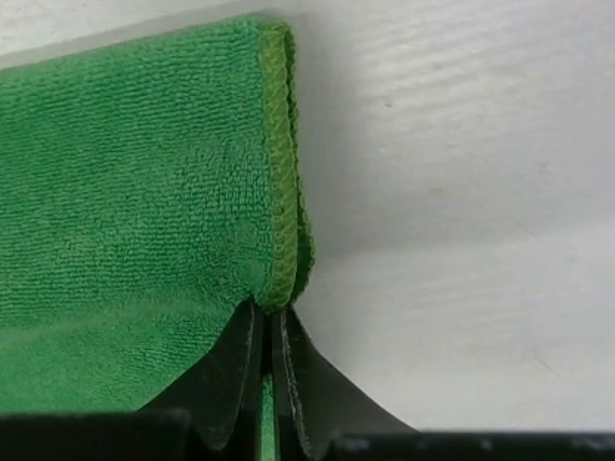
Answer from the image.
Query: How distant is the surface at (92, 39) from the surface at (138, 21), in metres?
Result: 0.012
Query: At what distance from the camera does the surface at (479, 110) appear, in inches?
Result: 5.7
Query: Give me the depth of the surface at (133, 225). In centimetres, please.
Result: 14.6
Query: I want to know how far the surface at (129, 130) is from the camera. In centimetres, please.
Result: 13.9
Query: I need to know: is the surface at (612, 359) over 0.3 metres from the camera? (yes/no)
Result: no
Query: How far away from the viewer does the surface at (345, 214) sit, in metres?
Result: 0.159
